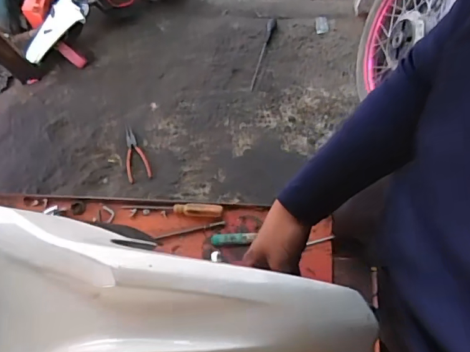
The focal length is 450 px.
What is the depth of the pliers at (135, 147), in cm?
156.3
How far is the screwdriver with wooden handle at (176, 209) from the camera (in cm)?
105.7
